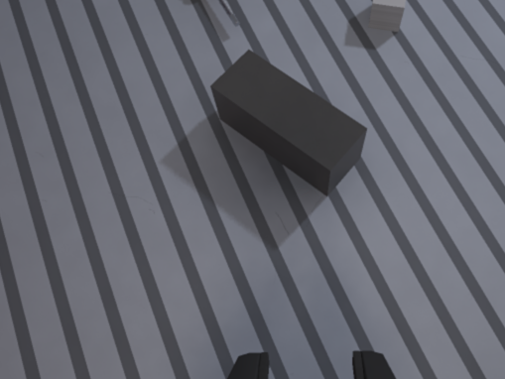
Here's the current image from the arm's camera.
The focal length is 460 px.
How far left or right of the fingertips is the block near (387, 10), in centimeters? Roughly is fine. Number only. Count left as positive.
-7
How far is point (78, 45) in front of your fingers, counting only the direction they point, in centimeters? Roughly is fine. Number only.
33
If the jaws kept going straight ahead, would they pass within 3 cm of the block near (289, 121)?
Yes
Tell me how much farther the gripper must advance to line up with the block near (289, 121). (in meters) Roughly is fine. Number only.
0.22
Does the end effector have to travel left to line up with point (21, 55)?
Yes
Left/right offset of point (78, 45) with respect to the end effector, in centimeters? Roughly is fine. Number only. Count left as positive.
20
